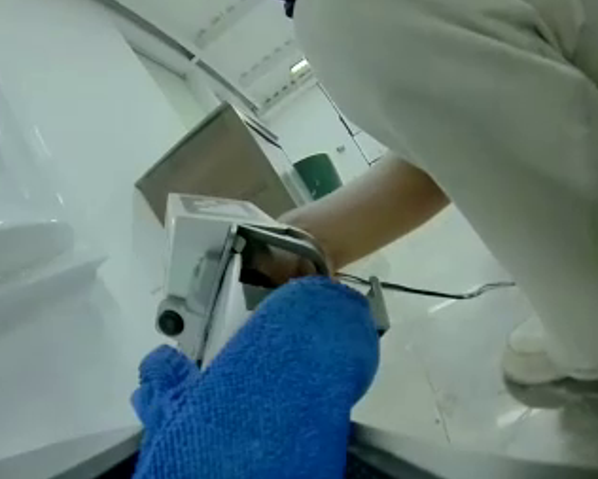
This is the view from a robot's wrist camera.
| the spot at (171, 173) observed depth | 103.3 cm |
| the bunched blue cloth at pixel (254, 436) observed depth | 5.6 cm |
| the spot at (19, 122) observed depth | 26.9 cm |
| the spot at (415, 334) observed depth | 54.1 cm |
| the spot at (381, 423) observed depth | 36.1 cm |
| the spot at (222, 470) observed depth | 5.0 cm |
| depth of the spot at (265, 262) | 16.6 cm |
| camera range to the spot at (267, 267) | 16.6 cm |
